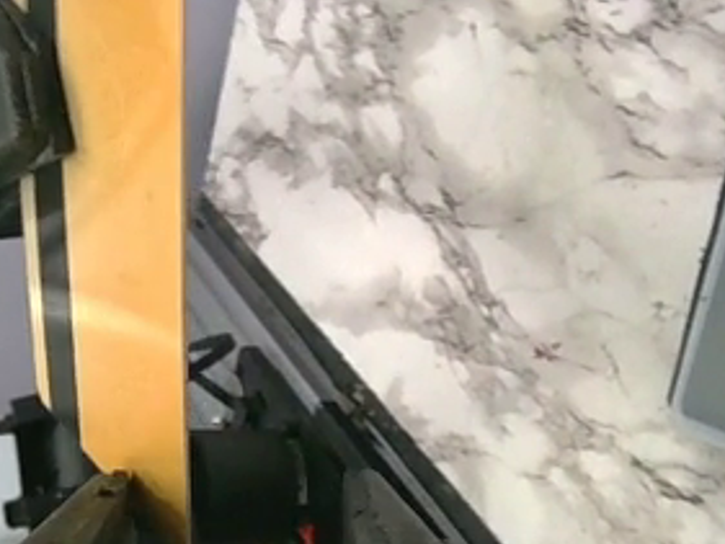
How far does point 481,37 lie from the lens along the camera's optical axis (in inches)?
16.32

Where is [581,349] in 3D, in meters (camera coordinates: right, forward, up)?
(0.075, 0.353, -0.027)

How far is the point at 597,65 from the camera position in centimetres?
35.6

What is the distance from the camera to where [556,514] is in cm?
36.0

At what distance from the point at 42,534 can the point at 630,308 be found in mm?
255

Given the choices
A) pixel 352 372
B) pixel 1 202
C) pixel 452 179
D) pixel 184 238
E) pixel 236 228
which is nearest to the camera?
pixel 184 238

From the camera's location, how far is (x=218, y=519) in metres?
0.477

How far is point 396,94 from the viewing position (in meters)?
0.472

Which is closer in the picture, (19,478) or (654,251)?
(654,251)

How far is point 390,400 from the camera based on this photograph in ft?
1.519

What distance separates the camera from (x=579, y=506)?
1.146 ft

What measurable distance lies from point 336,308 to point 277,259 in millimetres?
78

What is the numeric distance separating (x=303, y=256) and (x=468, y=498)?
0.191 meters

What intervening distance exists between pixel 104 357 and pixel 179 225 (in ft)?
0.086

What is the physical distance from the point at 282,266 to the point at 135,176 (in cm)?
45.3

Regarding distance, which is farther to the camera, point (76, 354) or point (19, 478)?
point (19, 478)

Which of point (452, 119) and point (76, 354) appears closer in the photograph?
point (76, 354)

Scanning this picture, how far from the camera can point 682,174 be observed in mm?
319

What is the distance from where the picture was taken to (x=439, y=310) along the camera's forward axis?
0.430 metres

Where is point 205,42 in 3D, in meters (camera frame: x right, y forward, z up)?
(-0.109, 0.704, 0.157)

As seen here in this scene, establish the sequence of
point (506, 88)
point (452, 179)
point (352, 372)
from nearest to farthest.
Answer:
point (506, 88), point (452, 179), point (352, 372)

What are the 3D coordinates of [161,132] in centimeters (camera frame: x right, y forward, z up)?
(-2.3, 11.6, 1.6)

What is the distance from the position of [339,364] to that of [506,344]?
0.450 feet
